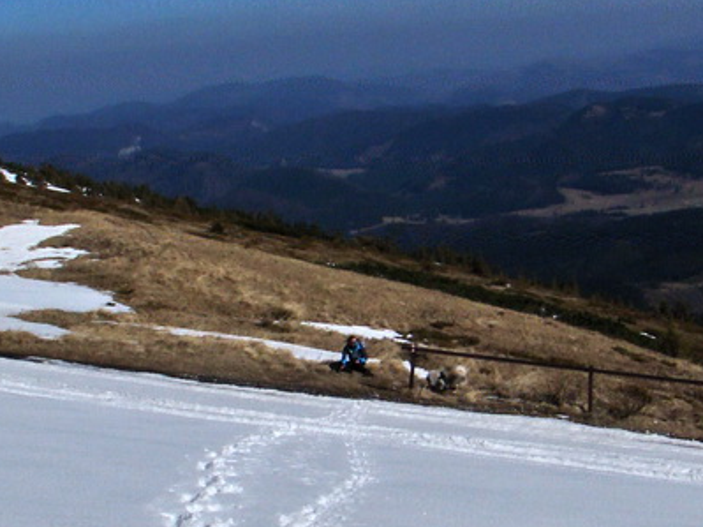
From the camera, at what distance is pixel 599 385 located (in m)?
20.6

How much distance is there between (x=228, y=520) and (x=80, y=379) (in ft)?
29.6

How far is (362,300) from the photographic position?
90.3 feet

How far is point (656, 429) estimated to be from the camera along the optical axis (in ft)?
55.0

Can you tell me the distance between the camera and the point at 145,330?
2056 centimetres

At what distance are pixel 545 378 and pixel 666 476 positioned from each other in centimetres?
833

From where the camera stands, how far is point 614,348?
86.4ft

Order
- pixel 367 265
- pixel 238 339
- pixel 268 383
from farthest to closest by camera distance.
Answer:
pixel 367 265 → pixel 238 339 → pixel 268 383

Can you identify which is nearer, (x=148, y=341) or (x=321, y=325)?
(x=148, y=341)

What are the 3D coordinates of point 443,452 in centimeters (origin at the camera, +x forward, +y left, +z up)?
(1244, -120, -247)

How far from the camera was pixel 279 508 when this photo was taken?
26.4 ft

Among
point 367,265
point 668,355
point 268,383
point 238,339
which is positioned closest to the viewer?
point 268,383

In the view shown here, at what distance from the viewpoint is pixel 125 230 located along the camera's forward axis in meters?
30.6

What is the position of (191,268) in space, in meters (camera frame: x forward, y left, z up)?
(26.60, 4.39, -0.18)

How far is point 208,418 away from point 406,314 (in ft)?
46.0

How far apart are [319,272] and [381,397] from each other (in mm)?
12908

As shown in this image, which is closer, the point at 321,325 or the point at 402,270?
the point at 321,325

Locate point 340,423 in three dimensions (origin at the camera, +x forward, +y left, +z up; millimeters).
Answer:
(13886, 154, -2339)

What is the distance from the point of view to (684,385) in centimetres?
2268

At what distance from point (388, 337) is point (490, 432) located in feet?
30.5

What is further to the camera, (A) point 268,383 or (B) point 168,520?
(A) point 268,383

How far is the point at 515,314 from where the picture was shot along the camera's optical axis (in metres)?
28.9

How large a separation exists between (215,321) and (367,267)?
1333 cm
